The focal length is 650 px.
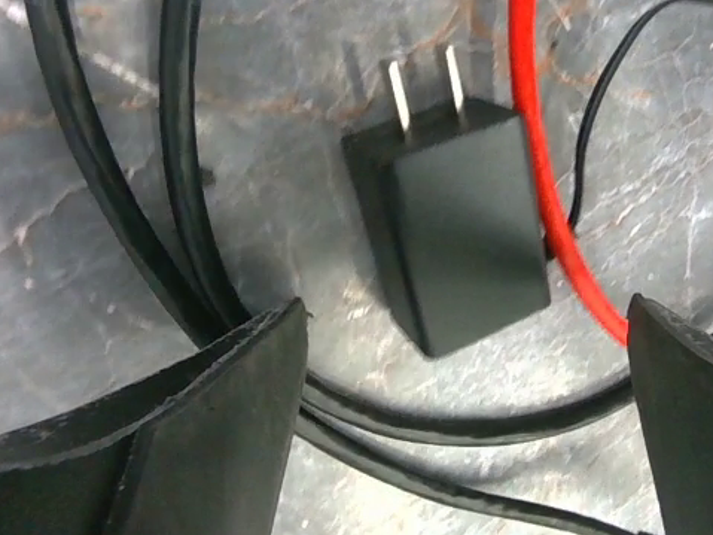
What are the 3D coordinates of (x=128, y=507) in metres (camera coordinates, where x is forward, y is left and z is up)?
(0.080, 0.025, -0.027)

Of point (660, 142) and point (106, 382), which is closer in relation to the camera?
point (106, 382)

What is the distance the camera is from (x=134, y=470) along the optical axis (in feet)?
0.266

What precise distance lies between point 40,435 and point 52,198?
0.061 meters

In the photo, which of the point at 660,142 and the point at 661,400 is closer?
the point at 661,400

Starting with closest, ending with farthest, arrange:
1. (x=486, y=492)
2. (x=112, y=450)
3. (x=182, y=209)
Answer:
(x=112, y=450)
(x=182, y=209)
(x=486, y=492)

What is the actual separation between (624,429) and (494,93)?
13.2cm

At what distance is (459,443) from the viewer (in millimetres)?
189

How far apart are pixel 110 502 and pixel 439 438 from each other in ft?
0.404

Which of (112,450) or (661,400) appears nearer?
(112,450)

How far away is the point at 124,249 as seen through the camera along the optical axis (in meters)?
0.140

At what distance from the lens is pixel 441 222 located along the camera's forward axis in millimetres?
131

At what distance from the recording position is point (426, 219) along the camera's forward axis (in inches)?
5.10

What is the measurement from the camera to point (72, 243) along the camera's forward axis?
137mm

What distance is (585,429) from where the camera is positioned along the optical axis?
0.684 feet

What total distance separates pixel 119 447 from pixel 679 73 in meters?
0.164

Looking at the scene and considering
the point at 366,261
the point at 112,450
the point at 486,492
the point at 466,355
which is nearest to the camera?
the point at 112,450

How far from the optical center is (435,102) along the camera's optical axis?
0.148 m

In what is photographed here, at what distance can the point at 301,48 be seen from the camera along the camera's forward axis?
0.135 meters

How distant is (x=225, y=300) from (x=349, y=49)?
0.197 feet

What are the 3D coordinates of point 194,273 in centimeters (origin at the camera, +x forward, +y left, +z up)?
(14.5, 3.3, -0.1)

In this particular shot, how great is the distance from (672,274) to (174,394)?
0.161 metres

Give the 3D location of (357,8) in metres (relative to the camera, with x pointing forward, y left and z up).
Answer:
(0.135, 0.000, 0.055)
